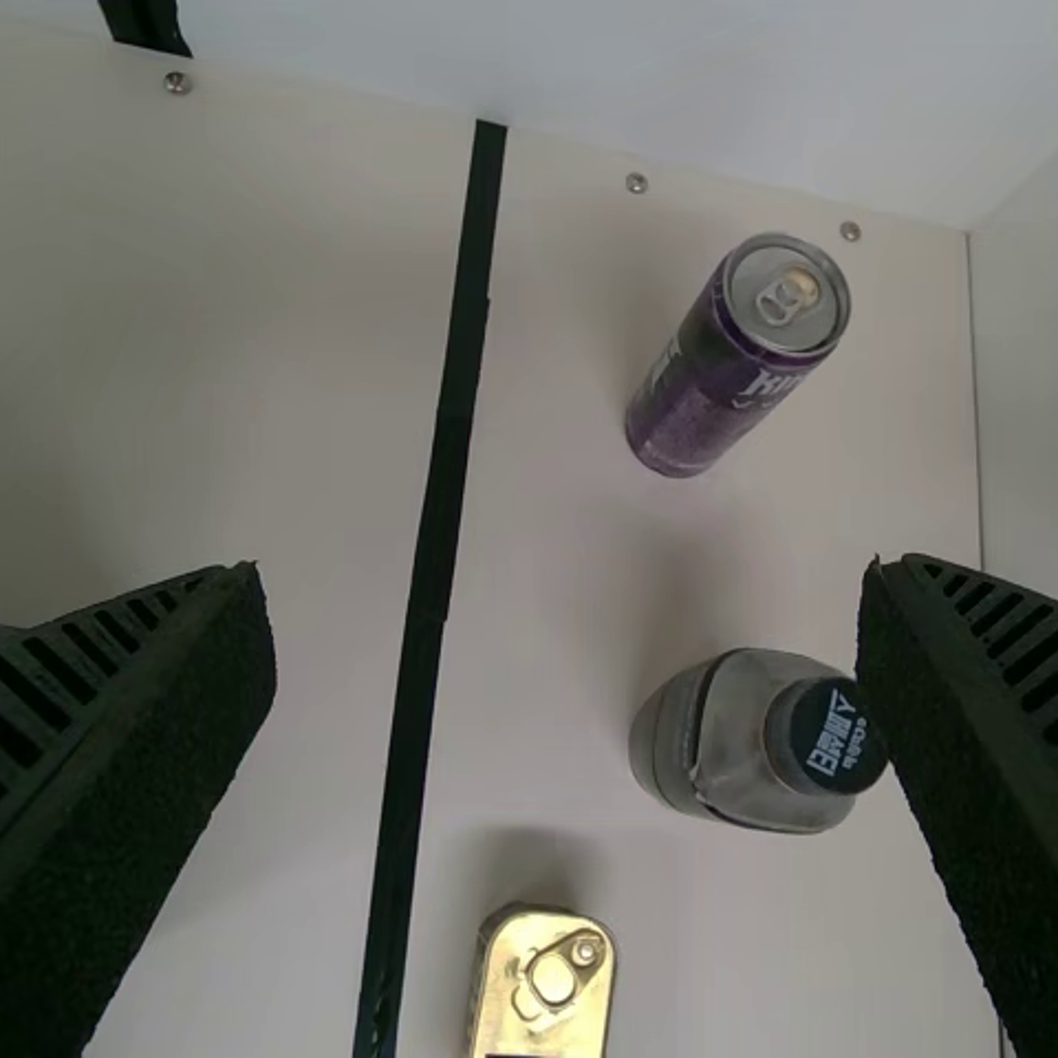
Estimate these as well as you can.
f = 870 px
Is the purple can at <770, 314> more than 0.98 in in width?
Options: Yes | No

Yes

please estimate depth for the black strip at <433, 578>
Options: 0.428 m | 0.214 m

0.428 m

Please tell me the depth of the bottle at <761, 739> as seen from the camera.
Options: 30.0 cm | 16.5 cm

30.0 cm

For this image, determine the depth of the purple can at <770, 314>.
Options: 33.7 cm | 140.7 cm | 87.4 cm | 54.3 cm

33.7 cm

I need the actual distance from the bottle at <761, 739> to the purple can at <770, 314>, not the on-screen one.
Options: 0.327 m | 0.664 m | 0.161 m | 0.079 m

0.161 m

